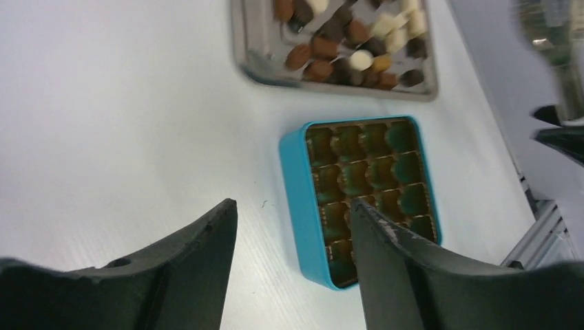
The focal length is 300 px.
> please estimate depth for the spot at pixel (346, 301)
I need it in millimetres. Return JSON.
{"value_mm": 375}
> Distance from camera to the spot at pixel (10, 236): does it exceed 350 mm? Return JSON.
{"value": false}
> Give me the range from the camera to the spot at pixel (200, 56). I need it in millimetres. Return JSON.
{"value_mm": 329}
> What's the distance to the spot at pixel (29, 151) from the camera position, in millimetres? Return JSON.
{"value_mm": 252}
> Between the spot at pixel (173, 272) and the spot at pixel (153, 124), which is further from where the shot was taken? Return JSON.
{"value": "spot at pixel (153, 124)"}
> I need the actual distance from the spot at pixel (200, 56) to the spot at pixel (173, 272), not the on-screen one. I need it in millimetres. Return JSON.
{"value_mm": 309}
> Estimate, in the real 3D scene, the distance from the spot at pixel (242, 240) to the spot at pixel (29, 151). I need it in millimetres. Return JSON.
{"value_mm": 207}
